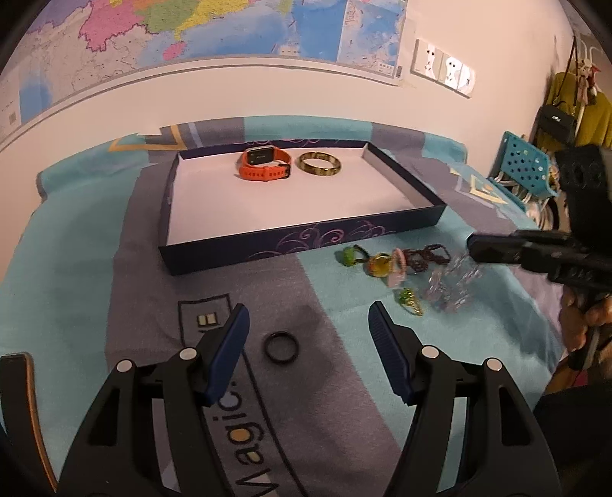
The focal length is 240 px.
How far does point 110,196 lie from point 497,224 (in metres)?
0.592

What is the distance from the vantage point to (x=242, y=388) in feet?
0.383

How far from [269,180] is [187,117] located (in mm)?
203

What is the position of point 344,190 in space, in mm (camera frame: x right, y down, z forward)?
(45, -70, 284)

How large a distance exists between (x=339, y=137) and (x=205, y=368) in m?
0.436

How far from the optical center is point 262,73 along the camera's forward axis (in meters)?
0.303

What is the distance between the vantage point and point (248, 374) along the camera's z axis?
124 millimetres

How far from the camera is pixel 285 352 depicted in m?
0.139

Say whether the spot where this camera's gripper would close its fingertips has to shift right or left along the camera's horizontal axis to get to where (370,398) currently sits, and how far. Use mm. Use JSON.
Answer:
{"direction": "right", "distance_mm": 39}

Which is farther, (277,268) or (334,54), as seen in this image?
(334,54)

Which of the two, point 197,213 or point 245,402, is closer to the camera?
point 245,402

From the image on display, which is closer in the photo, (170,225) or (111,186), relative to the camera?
(170,225)

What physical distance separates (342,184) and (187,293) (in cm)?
22.6

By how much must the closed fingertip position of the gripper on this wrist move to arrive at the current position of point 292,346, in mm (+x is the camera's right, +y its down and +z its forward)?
(-10, 30, 11)

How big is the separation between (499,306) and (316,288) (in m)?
0.198

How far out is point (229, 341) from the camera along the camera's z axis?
8.7cm

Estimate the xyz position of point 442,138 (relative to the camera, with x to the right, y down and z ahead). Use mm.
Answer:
(359, -288, 508)

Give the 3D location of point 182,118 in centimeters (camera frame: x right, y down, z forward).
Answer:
(-20.6, -21.0, 30.5)

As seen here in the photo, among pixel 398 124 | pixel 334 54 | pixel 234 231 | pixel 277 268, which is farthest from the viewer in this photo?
pixel 398 124

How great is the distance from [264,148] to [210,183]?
0.288 ft

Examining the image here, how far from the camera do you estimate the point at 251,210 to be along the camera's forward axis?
9.16 inches

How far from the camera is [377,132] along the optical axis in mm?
433

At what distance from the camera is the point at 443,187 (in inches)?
13.71

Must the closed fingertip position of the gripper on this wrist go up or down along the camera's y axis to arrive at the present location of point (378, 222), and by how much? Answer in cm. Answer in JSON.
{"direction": "up", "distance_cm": 5.7}

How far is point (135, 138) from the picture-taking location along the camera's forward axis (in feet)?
0.899

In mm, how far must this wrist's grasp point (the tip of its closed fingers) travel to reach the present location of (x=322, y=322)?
34

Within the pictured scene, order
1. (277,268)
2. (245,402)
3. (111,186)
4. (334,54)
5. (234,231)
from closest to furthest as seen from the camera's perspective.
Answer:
(245,402), (277,268), (234,231), (111,186), (334,54)
